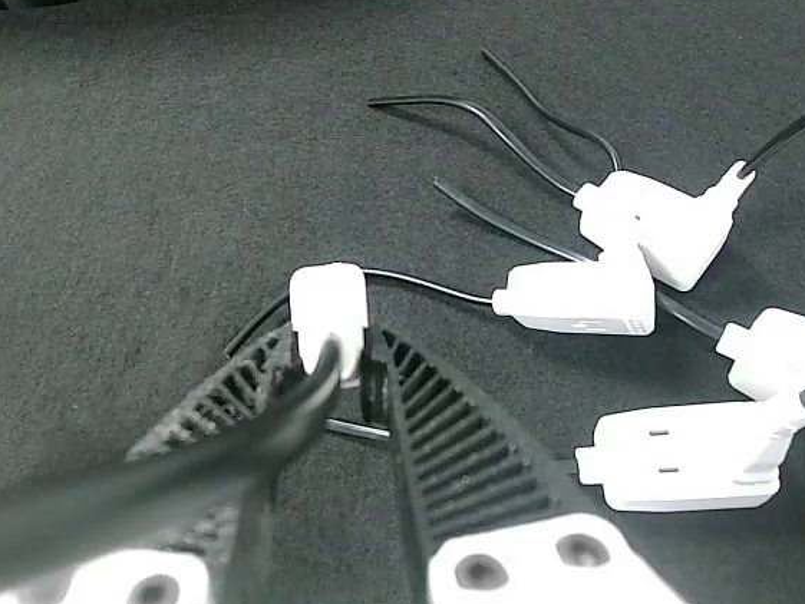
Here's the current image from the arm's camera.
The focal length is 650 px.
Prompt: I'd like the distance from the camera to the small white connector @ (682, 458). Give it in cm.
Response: Depth: 19.8 centimeters.

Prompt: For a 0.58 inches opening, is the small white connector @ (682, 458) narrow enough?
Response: No.

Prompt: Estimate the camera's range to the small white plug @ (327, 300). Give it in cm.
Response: Around 13.4 centimeters.

